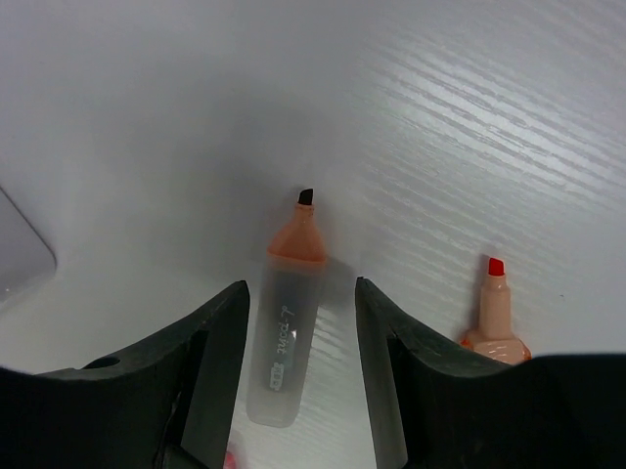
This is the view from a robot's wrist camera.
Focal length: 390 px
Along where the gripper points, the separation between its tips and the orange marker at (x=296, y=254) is 0.3 in.
